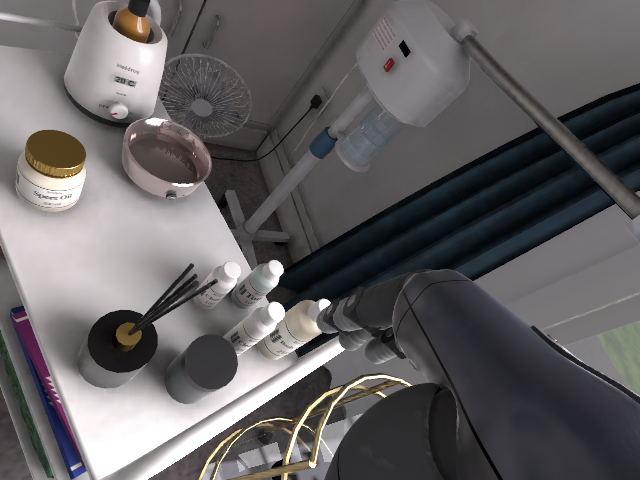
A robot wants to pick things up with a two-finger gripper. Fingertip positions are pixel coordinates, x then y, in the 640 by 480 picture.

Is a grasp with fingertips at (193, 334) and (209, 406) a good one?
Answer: Yes

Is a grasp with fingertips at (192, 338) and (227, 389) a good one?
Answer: Yes

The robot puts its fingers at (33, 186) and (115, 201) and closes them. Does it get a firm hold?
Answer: No

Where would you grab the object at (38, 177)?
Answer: [[9, 156], [93, 176]]

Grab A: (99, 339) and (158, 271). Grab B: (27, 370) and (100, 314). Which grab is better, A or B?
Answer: A

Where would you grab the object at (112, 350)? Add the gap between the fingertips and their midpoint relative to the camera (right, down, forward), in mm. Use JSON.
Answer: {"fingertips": [[154, 296], [193, 272]], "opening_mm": 46, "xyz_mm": [-136, 41, 370]}

